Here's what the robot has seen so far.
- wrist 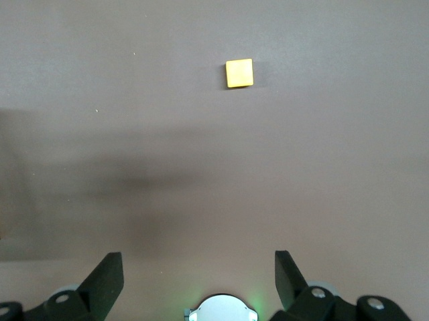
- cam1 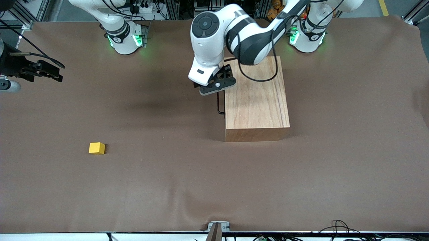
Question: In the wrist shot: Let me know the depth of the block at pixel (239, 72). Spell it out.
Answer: Fifty-one centimetres.

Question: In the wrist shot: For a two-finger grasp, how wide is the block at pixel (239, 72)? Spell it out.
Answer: Five centimetres.

